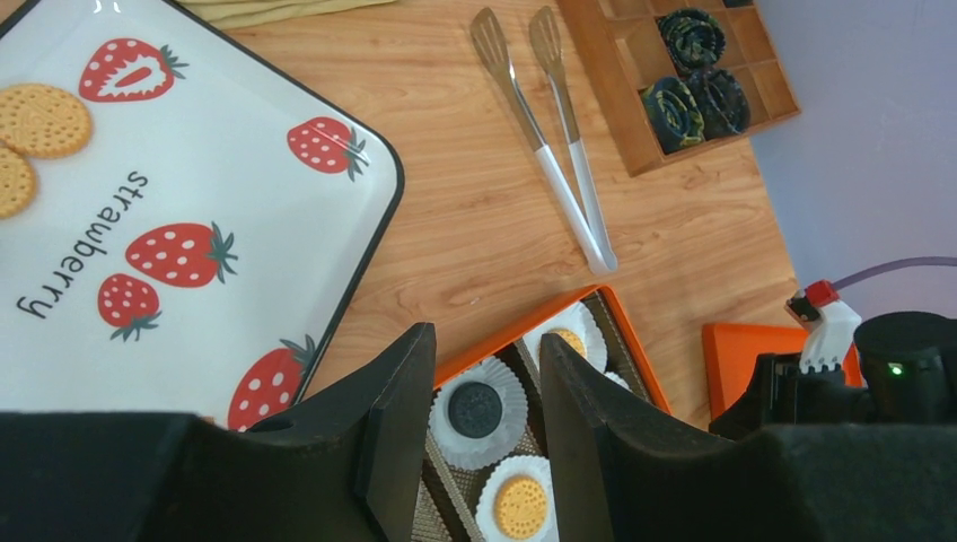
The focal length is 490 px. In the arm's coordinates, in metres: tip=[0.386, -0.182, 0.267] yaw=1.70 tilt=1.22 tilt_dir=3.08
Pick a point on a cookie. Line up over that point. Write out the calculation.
Cookie: pixel (44, 115)
Spot straight below the gripper: (330, 386)
Gap right in the image ≈ -0.197 m
Gap up in the image ≈ 0.155 m
Image right, in the arm's axes = (cos(yaw), sin(yaw)) = (cos(1.70), sin(1.70)) = (-0.129, 0.992)
Image up, in the arm's axes = (-sin(yaw), cos(yaw)) = (-0.992, -0.129)
Move = gap right · image right + gap up · image up = -0.197 · (-0.129, 0.992) + 0.155 · (-0.992, -0.129) = (-0.128, -0.215) m
Target = tip + move = (0.386, -0.182) + (-0.128, -0.215) = (0.258, -0.397) m
Length of the move = √((-0.128)² + (-0.215)²) = 0.250 m
Lined up before moving (within 0.02 m)? 0.250 ≥ 0.02, so no
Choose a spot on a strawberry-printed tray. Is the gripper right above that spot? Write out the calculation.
Strawberry-printed tray: pixel (191, 242)
Spot straight below the gripper: (330, 386)
Gap right in the image ≈ -0.107 m
Gap up in the image ≈ 0.093 m
Image right, in the arm's axes = (cos(yaw), sin(yaw)) = (cos(1.70), sin(1.70)) = (-0.129, 0.992)
Image up, in the arm's axes = (-sin(yaw), cos(yaw)) = (-0.992, -0.129)
Move = gap right · image right + gap up · image up = -0.107 · (-0.129, 0.992) + 0.093 · (-0.992, -0.129) = (-0.078, -0.118) m
Target = tip + move = (0.386, -0.182) + (-0.078, -0.118) = (0.308, -0.300) m
Length of the move = √((-0.078)² + (-0.118)²) = 0.141 m
Lined up (within 0.02 m)? 0.141 ≥ 0.02, so no
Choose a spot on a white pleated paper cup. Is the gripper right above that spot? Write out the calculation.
White pleated paper cup: pixel (470, 454)
Spot straight below the gripper: (330, 386)
Gap right in the image ≈ 0.111 m
Gap up in the image ≈ -0.047 m
Image right, in the arm's axes = (cos(yaw), sin(yaw)) = (cos(1.70), sin(1.70)) = (-0.129, 0.992)
Image up, in the arm's axes = (-sin(yaw), cos(yaw)) = (-0.992, -0.129)
Move = gap right · image right + gap up · image up = 0.111 · (-0.129, 0.992) + (-0.047) · (-0.992, -0.129) = (0.032, 0.116) m
Target = tip + move = (0.386, -0.182) + (0.032, 0.116) = (0.418, -0.066) m
Length of the move = √(0.032² + 0.116²) = 0.120 m
Lined up (within 0.02 m)? 0.120 ≥ 0.02, so no
